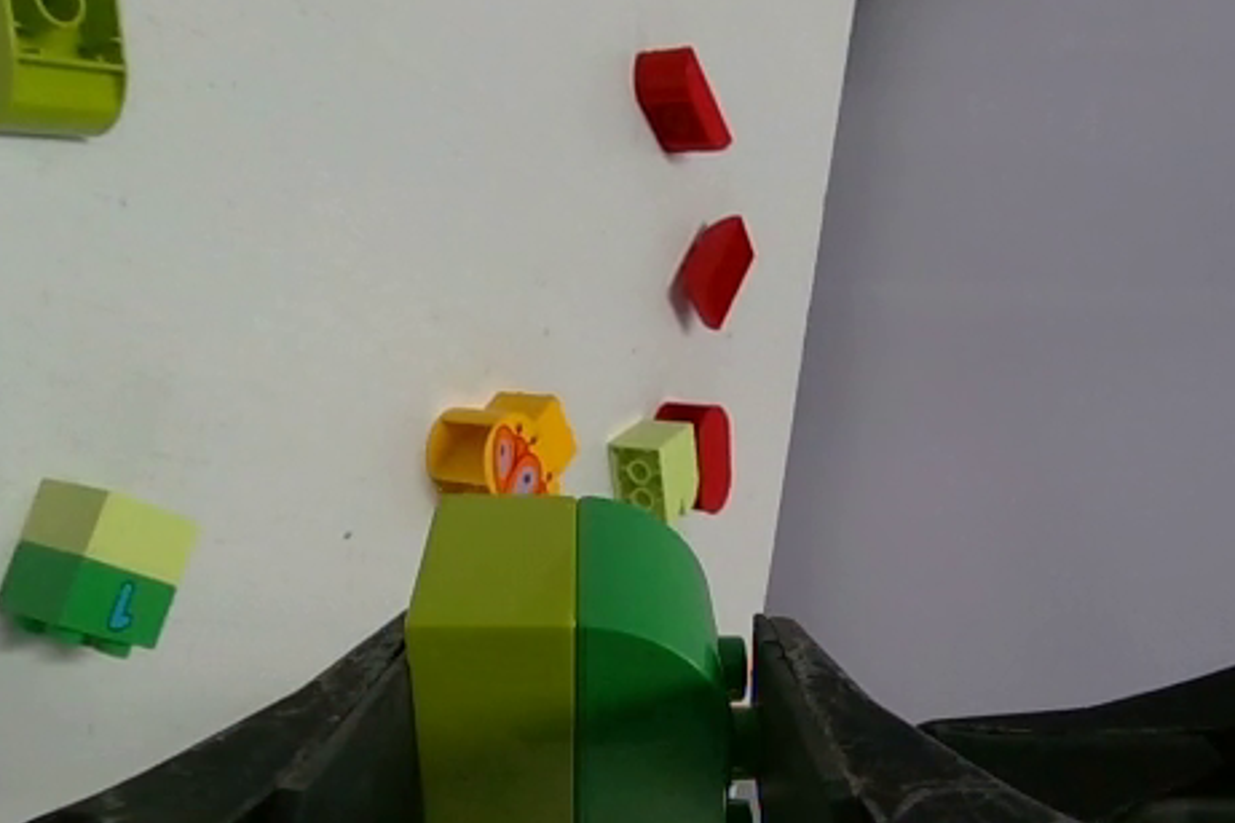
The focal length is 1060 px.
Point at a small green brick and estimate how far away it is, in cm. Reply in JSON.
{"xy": [62, 596], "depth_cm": 27.9}
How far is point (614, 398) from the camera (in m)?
0.560
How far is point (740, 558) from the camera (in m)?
0.723
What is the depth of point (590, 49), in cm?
50.2
